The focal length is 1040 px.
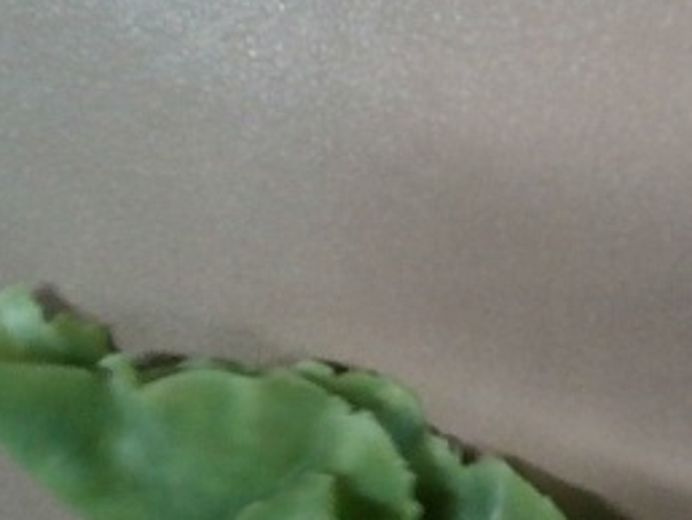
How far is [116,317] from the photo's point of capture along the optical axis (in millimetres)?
157

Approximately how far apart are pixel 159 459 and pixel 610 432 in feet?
0.203

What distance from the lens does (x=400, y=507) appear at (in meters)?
0.138

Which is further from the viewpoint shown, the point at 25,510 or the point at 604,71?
the point at 25,510

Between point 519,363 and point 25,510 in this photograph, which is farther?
point 25,510

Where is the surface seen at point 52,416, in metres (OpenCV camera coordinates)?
(-0.039, 0.021, 0.151)

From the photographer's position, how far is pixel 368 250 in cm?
14.6

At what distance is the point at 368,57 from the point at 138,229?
0.134 feet

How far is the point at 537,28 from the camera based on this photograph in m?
0.136

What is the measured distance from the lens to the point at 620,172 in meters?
0.136

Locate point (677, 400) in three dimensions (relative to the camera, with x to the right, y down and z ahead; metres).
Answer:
(0.046, 0.020, 0.138)

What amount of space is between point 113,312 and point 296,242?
0.029 meters

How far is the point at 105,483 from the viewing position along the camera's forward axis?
153 mm

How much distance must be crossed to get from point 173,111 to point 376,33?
3.0 centimetres

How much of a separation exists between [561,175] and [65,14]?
2.81 inches

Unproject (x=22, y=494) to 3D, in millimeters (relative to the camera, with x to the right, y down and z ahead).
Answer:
(-47, 35, 165)

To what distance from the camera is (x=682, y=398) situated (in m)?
0.138

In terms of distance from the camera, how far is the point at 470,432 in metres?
0.146

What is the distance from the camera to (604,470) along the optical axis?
0.466 ft

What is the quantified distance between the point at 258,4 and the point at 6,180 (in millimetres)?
44
